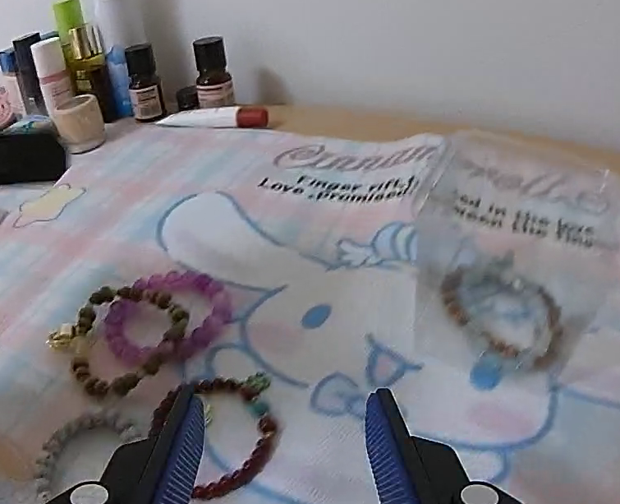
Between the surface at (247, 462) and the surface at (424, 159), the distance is 0.253 m.
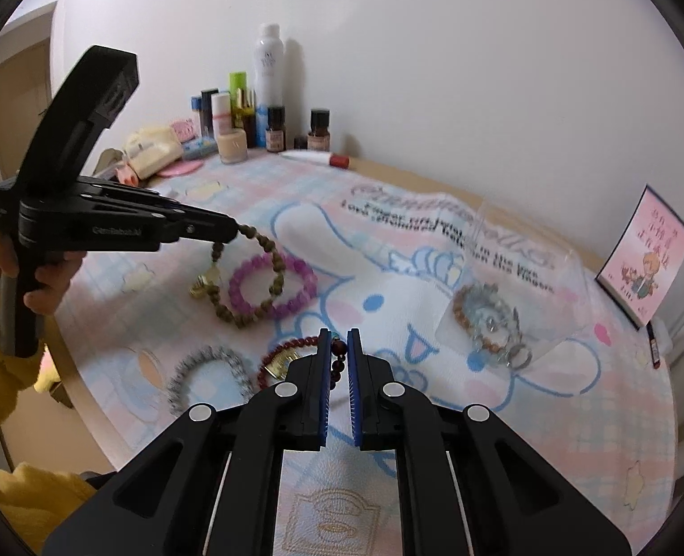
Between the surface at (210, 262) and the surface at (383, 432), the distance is 0.208 m.
